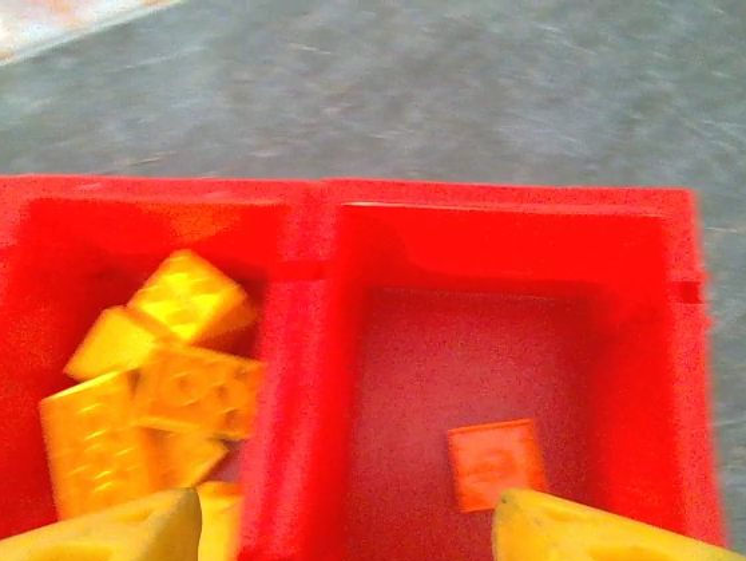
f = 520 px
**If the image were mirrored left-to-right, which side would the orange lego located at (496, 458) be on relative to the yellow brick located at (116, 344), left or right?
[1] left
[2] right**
1

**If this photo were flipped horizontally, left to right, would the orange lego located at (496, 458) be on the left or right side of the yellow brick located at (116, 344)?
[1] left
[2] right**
1

